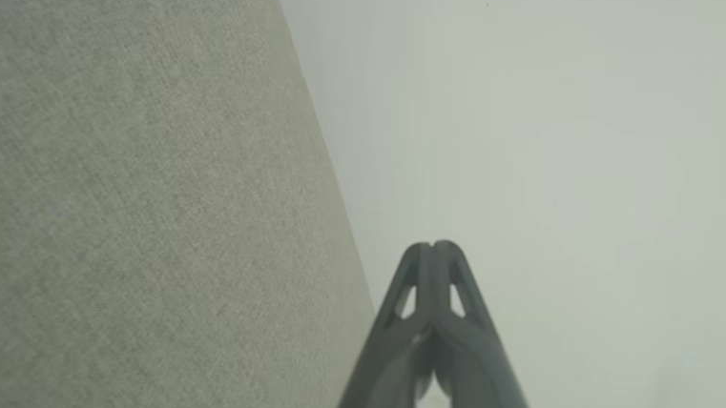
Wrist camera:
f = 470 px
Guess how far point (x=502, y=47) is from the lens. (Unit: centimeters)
From the lens, point (x=502, y=47) is about 54.5cm away.
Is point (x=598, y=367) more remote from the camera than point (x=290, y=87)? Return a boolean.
True
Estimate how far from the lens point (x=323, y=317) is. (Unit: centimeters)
The distance from the camera to point (x=323, y=317) is 36.3cm.
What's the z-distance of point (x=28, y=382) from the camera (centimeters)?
The picture puts point (x=28, y=382) at a depth of 15.8cm.
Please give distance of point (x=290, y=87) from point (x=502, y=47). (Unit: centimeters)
The straight-line distance between point (x=290, y=87) and point (x=502, y=47) is 29.9cm.
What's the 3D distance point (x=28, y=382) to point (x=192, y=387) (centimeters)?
In the real scene, point (x=28, y=382) and point (x=192, y=387) are separated by 7.5cm, point to point.
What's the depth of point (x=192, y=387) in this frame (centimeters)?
Along the camera's viewing axis, point (x=192, y=387) is 22.3cm out.
